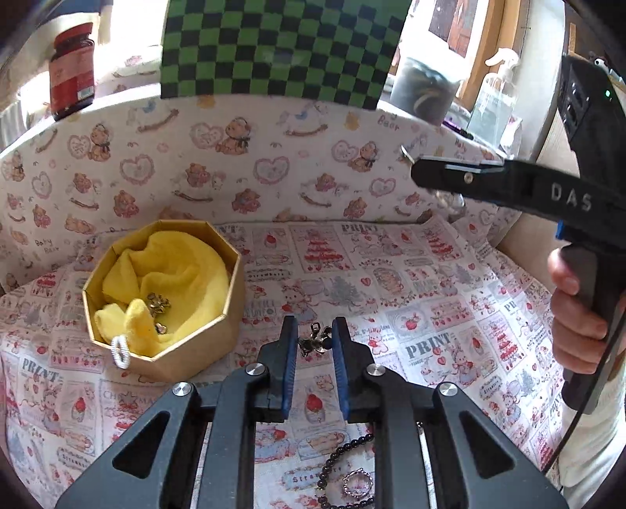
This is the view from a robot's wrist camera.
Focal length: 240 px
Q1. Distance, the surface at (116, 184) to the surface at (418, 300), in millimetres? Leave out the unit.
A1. 323

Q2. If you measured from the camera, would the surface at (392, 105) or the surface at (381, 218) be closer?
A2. surface at (392, 105)

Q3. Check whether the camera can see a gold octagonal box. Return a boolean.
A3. True

